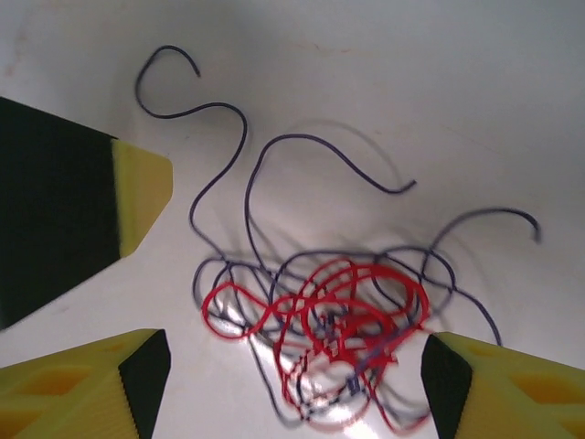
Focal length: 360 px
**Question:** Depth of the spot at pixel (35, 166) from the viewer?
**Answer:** Looks like 81 millimeters.

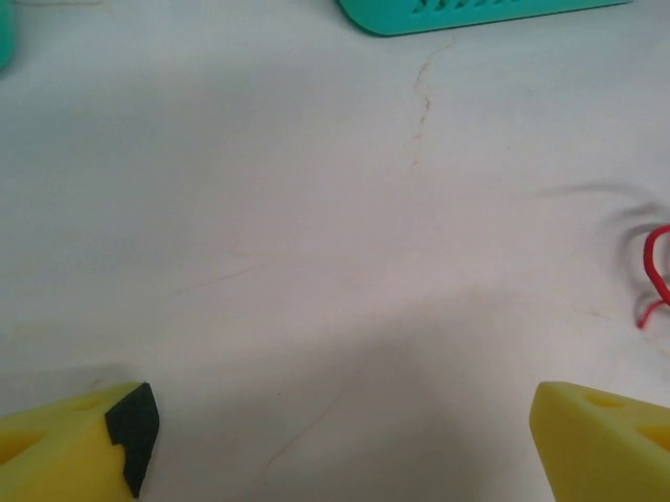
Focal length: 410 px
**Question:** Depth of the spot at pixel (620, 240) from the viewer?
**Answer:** Looks like 153 millimeters.

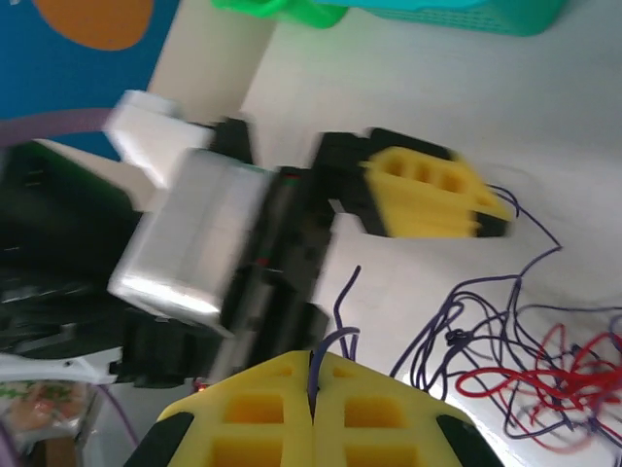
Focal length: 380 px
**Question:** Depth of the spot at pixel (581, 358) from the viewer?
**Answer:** Looks like 232 millimeters.

